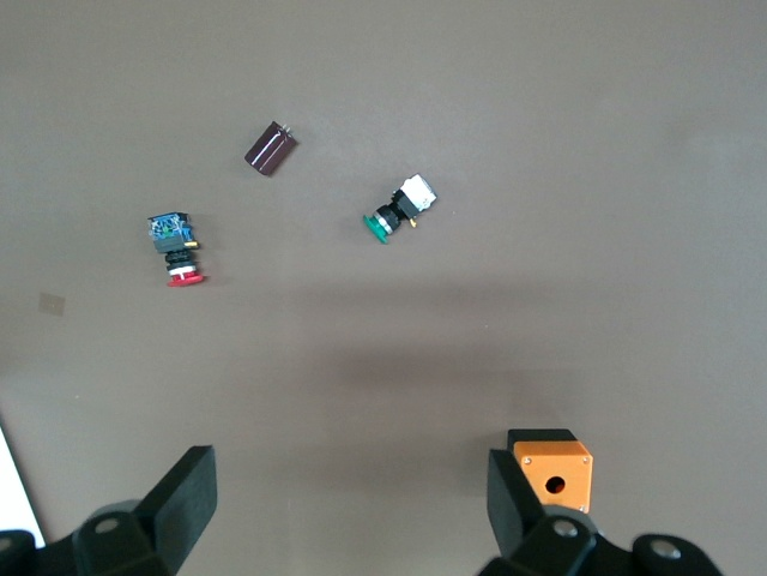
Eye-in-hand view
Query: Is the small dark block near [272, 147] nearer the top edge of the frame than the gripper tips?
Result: Yes.
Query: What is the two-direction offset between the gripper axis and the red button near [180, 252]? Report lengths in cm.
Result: Aligning the claw with the red button near [180, 252] in the end effector's frame takes 21 centimeters left and 6 centimeters up.
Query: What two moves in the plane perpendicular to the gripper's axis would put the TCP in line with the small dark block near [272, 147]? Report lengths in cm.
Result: Move the gripper 11 centimeters left and 17 centimeters up.
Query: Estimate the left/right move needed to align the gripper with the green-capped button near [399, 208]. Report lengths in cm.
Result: 3 centimeters right, approximately.
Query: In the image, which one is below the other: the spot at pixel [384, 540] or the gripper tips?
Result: The spot at pixel [384, 540] appears below the gripper tips in the image.
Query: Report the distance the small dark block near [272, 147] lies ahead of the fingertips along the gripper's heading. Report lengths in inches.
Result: It's 14 inches.
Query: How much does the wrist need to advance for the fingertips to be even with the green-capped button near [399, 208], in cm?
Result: About 34 centimeters.
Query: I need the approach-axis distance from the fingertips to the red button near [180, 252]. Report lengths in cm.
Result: About 36 centimeters.
